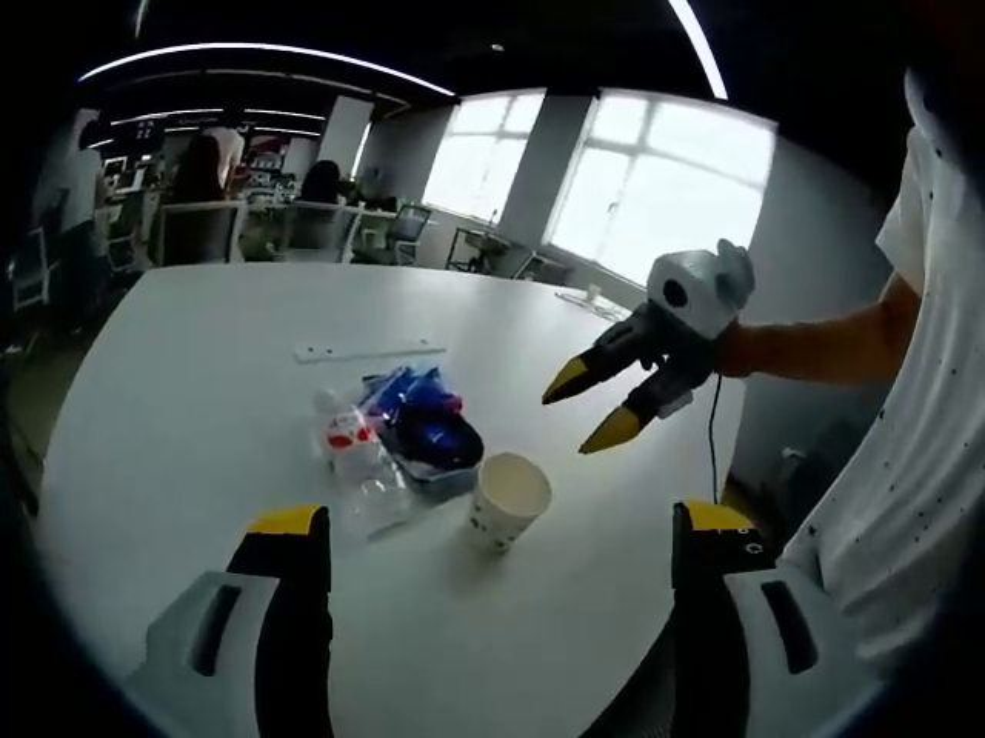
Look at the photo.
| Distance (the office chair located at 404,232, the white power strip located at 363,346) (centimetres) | 268.6 |
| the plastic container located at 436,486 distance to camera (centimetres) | 33.2 |
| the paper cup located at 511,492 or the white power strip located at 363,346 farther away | white power strip |
